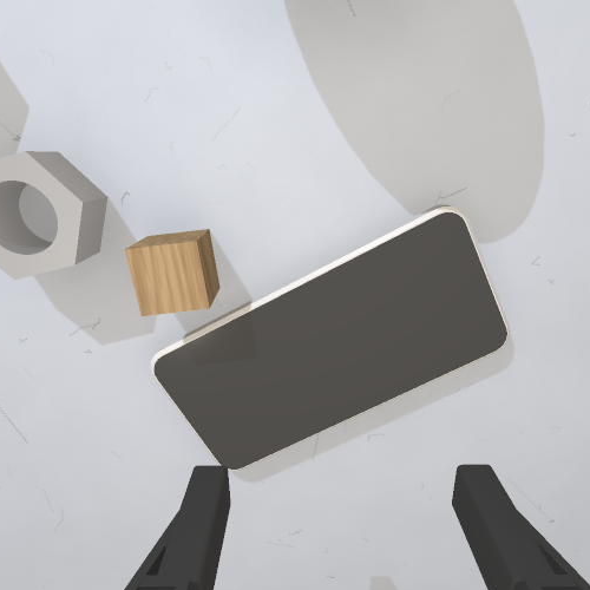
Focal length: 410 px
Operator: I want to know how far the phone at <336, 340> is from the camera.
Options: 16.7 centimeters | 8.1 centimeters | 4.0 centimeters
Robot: 16.7 centimeters
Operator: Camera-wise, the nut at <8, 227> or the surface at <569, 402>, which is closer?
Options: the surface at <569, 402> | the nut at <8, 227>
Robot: the nut at <8, 227>
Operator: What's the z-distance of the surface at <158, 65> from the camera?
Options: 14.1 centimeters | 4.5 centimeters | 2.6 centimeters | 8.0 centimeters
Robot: 14.1 centimeters
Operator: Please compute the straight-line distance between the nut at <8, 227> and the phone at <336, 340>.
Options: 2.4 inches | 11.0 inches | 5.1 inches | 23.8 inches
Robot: 5.1 inches
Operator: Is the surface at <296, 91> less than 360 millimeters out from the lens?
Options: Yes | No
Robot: Yes
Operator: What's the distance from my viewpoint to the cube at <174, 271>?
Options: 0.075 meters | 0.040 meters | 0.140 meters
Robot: 0.140 meters
